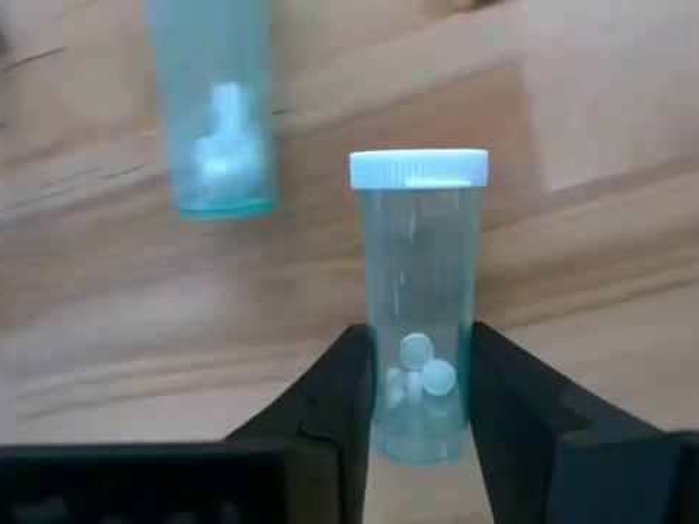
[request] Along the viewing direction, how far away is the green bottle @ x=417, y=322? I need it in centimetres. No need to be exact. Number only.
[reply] 10
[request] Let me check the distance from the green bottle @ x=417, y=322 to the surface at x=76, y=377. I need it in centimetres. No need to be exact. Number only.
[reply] 11
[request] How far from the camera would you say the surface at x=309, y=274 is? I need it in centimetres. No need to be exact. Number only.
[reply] 13
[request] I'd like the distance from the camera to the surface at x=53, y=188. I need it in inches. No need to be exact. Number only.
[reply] 5
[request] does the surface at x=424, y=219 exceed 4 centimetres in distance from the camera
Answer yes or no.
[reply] Yes
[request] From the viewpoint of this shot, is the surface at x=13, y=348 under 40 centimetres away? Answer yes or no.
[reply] Yes
